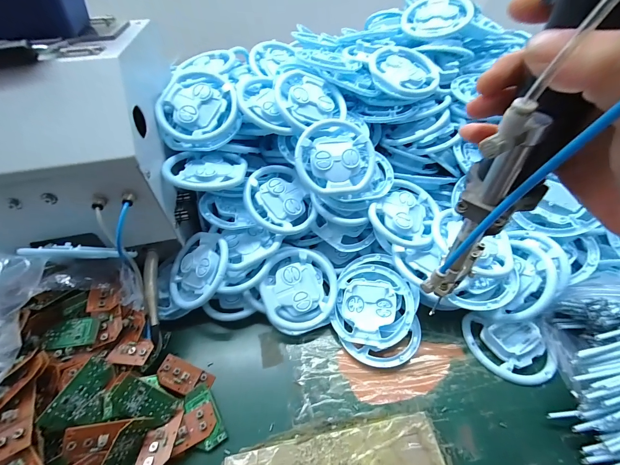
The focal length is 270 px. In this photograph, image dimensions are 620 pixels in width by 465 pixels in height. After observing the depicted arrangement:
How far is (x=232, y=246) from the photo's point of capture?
35.8cm

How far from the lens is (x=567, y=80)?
10.4 cm

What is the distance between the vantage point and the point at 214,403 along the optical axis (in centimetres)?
29.7

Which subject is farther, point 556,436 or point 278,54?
point 278,54

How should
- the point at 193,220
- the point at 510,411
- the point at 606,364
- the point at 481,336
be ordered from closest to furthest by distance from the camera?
the point at 606,364
the point at 510,411
the point at 481,336
the point at 193,220

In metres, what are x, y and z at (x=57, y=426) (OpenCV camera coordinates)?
(-0.227, 0.176, 0.246)

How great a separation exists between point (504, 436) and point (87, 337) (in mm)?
453

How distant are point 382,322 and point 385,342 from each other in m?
0.023

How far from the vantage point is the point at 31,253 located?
25.7cm

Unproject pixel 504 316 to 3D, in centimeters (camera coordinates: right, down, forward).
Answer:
(23.6, 10.1, 32.9)

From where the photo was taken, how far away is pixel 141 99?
319 mm

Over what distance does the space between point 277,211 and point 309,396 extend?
0.745 ft

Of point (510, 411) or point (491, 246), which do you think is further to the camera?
point (491, 246)

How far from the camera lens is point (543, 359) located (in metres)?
0.331

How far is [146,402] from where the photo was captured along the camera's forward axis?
10.78 inches

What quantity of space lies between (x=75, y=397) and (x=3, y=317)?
113mm

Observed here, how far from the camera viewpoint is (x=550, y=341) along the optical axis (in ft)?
1.104

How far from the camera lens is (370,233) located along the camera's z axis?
1.267 ft

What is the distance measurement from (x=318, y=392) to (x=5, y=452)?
0.891 ft

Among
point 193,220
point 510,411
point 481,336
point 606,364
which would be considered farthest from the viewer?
point 193,220

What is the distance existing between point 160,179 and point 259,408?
28.6 centimetres

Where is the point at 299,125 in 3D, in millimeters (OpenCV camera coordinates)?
(-13, -142, 359)

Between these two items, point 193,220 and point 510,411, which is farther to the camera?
point 193,220
